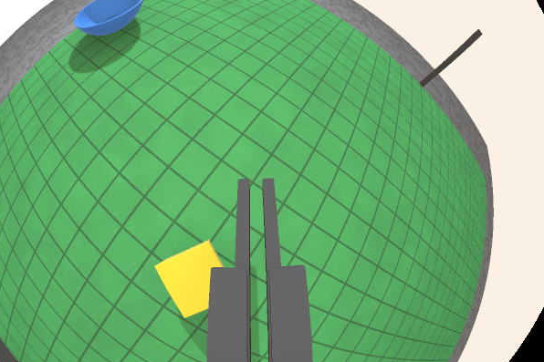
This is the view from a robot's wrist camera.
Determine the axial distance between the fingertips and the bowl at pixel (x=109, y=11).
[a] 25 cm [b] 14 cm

a

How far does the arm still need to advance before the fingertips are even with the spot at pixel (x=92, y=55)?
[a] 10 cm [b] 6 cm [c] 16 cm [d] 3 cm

c

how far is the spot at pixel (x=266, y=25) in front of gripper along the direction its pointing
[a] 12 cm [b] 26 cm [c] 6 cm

b

